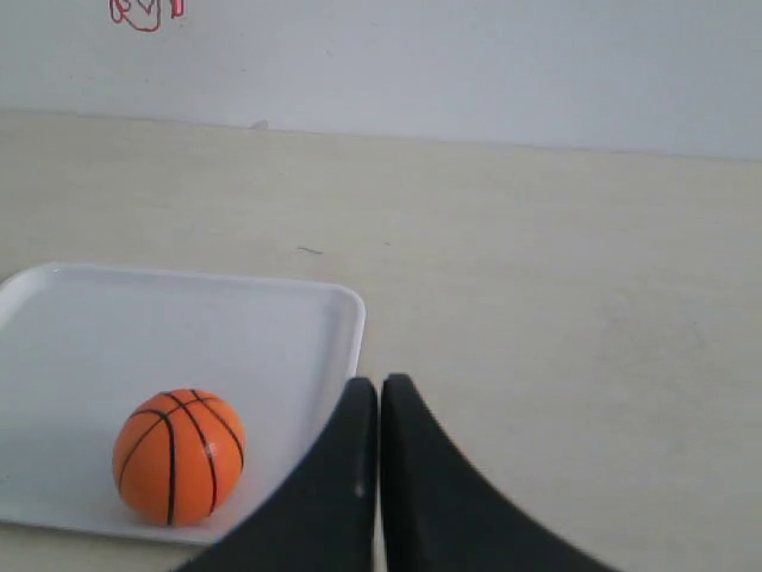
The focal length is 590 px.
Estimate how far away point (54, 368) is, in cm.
36.6
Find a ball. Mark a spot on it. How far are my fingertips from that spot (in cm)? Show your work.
Where the fingertips would meet: pixel (376, 417), depth ≈ 12.0 cm
Ball: pixel (180, 455), depth ≈ 25.7 cm
Ahead = object depth − fingertip depth = 25.7 − 12.0 = 13.7 cm
Right of the fingertips ≈ -8.6 cm
Down from the fingertips ≈ 5.3 cm
Distance = √(ahead² + right² + down²) = √(13.7² + (-8.6)² + 5.3²) = 17.0 cm
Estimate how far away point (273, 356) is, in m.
0.378
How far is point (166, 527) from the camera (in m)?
0.281
